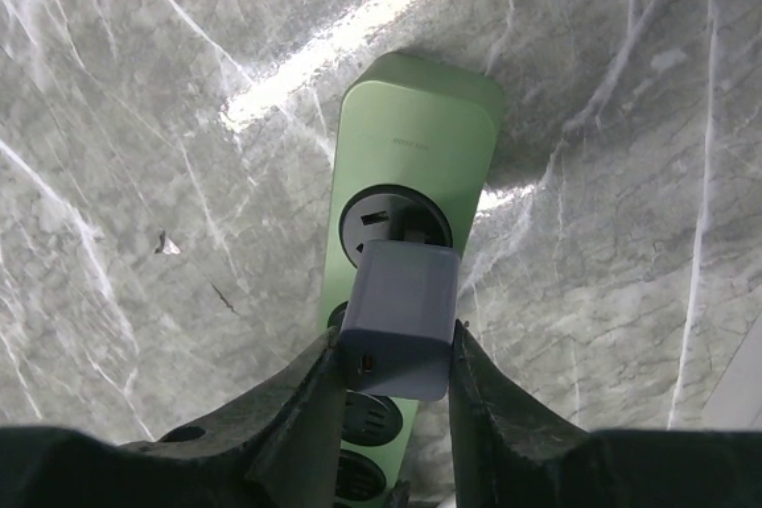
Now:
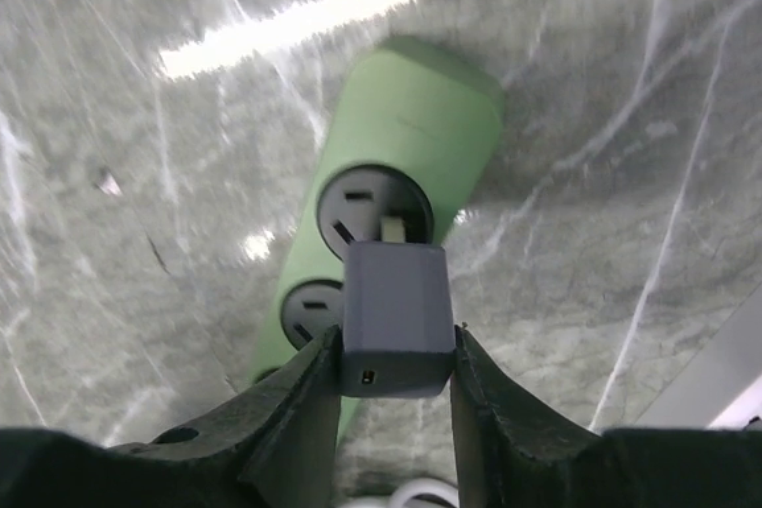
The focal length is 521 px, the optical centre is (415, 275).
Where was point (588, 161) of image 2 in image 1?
[598, 113]
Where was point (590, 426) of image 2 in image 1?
[675, 385]
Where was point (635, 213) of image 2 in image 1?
[664, 153]
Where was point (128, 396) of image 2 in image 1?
hidden
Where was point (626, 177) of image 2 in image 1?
[644, 119]
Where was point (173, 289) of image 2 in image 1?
[246, 327]
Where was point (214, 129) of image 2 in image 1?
[240, 175]
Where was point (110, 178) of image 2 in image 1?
[168, 241]
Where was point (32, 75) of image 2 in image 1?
[86, 168]
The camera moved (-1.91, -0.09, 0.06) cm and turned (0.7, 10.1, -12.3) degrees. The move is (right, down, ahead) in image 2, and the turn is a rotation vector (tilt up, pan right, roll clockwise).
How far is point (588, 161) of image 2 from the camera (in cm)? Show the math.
Same point in image 1: (598, 113)
Lens distortion: small
Corrected for the turn = (598, 113) rotated by (-0.7, -10.1, 12.3) degrees = (528, 159)
Parallax in x = 528 - 588 = -60 px
Pixels from centre = 528 - 415 = 113 px
Depth = (focal length * move right - pixels from centre * move ahead) / parallax = (521 * (-1.91) - 113 * 0.06) / (-60) = (-995.11 - 6.78) / (-60) = -1001.89 / (-60) = 16.7 cm
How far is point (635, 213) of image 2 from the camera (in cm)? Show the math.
Same point in image 1: (664, 153)
Lens distortion: small
Corrected for the turn = (664, 153) rotated by (-0.7, -10.1, 12.3) degrees = (577, 210)
Parallax in x = 577 - 635 = -58 px
Pixels from centre = 577 - 415 = 162 px
Depth = (focal length * move right - pixels from centre * move ahead) / parallax = (521 * (-1.91) - 162 * 0.06) / (-58) = (-995.11 - 9.72) / (-58) = -1004.83 / (-58) = 17.3 cm
